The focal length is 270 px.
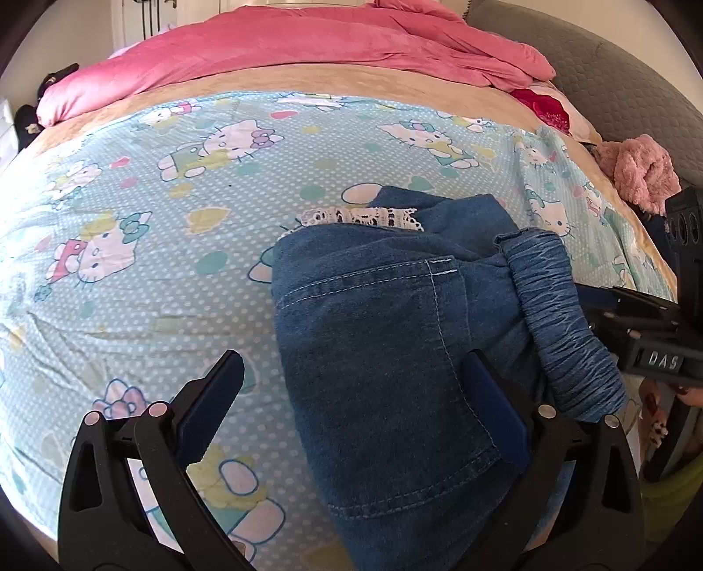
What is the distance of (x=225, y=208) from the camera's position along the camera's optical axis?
0.187 meters

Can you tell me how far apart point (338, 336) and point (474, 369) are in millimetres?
54

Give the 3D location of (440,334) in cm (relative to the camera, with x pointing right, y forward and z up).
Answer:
(3.5, 10.2, -2.2)

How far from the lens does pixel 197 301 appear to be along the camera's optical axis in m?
0.143

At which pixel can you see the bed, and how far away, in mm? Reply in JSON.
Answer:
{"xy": [132, 246], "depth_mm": 158}

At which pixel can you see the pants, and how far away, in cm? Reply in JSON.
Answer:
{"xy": [387, 352], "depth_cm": 9.9}

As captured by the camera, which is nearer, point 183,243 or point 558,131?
point 183,243

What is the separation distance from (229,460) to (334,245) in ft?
0.384

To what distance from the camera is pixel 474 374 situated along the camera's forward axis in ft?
0.289

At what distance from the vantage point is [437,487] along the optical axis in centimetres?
7.1

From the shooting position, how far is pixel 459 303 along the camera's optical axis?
107mm

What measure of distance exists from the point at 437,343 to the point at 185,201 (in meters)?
0.213

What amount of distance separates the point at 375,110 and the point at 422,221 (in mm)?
249

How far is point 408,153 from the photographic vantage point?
264mm

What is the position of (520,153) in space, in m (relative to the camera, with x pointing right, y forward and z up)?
(0.248, 0.309, 0.186)

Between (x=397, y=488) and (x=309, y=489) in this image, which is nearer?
(x=397, y=488)

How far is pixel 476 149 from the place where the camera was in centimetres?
30.8

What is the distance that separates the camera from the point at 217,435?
0.104 m

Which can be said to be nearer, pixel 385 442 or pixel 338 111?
pixel 385 442
